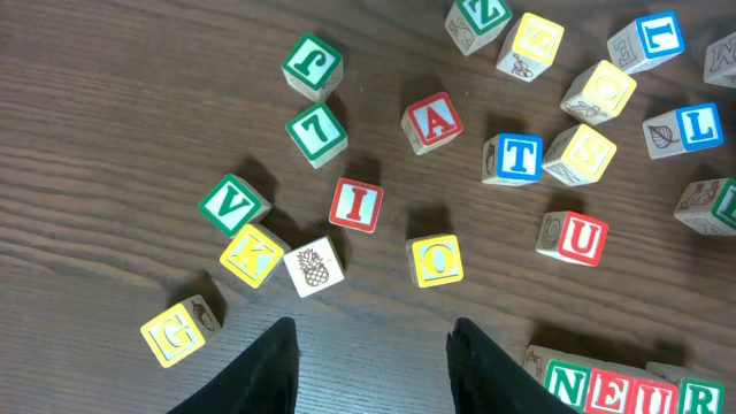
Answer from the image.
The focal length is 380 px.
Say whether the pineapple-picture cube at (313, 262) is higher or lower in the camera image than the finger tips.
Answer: Higher.
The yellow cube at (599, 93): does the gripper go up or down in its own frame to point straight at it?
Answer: Up.
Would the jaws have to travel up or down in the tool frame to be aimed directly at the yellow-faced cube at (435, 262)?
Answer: Down.
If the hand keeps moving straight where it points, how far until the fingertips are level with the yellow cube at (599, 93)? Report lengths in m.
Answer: 0.190 m.
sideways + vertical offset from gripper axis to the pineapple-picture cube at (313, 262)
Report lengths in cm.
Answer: Left: 3.5 cm, down: 6.2 cm.
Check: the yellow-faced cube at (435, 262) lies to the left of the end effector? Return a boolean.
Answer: False
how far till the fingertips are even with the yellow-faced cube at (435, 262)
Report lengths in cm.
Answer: 12.9 cm.
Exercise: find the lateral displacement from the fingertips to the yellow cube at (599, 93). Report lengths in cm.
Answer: Right: 15.6 cm.
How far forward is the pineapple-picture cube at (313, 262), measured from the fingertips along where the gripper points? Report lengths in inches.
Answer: 4.9 in.
